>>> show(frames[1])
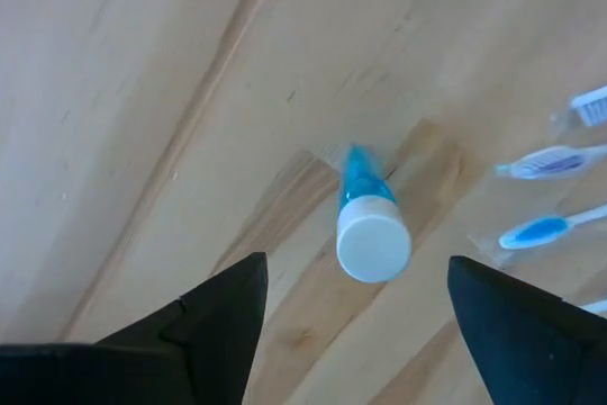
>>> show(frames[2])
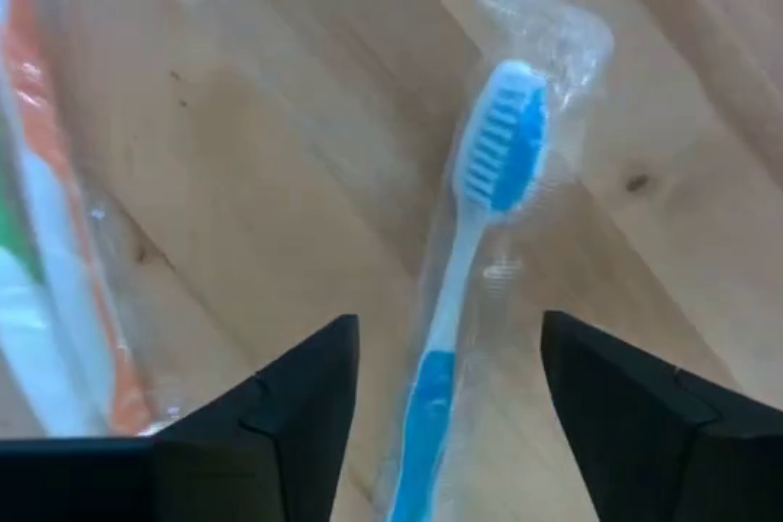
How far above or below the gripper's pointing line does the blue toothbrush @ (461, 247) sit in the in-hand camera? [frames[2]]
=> 1.9 centimeters up.
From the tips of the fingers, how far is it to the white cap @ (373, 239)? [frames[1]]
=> Roughly 1.1 centimeters.
